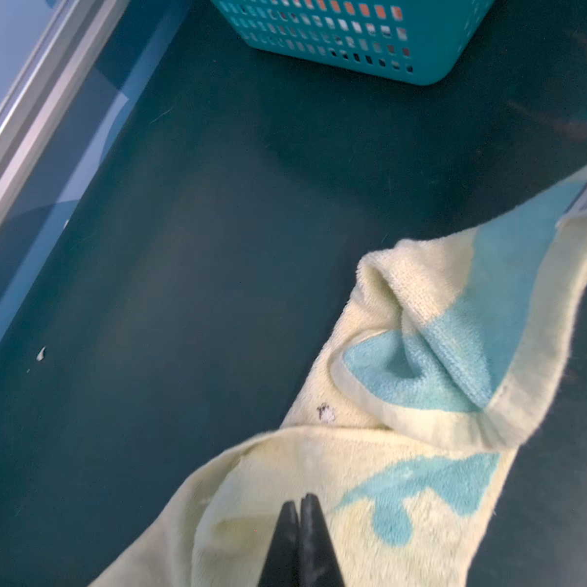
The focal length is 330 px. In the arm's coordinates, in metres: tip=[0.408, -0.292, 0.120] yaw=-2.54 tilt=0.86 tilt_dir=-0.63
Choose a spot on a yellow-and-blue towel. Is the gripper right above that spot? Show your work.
Yellow-and-blue towel: at (426, 396)
Where the gripper would land: (353, 470)
Offset right in the image ≈ 0.039 m
Offset up in the image ≈ 0.032 m
Image right, in the arm's axes = (cos(yaw), sin(yaw)) = (cos(-2.54), sin(-2.54)) = (-0.824, -0.566)
Image up, in the arm's axes = (-sin(yaw), cos(yaw)) = (0.566, -0.824)
Move = offset right × image right + offset up × image up = 0.039 × (-0.824, -0.566) + 0.032 × (0.566, -0.824) = (-0.014, -0.048) m
Goal = tip + move = (0.408, -0.292) + (-0.014, -0.048) = (0.394, -0.340) m
Distance to move = √((-0.014)² + (-0.048)²) = 0.050 m
Lined up (within 0.02 m)? 0.050 ≥ 0.02, so no
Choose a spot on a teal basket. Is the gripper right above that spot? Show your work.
Teal basket: at (403, 41)
Where the gripper would land: (353, 470)
Offset right in the image ≈ 0.050 m
Offset up in the image ≈ 0.217 m
Image right, in the arm's axes = (cos(yaw), sin(yaw)) = (cos(-2.54), sin(-2.54)) = (-0.824, -0.566)
Image up, in the arm's axes = (-sin(yaw), cos(yaw)) = (0.566, -0.824)
Move = offset right × image right + offset up × image up = 0.050 × (-0.824, -0.566) + 0.217 × (0.566, -0.824) = (0.082, -0.207) m
Goal = tip + move = (0.408, -0.292) + (0.082, -0.207) = (0.490, -0.499) m
Distance to move = √(0.082² + (-0.207)²) = 0.223 m
Lined up (within 0.02 m)? 0.223 ≥ 0.02, so no
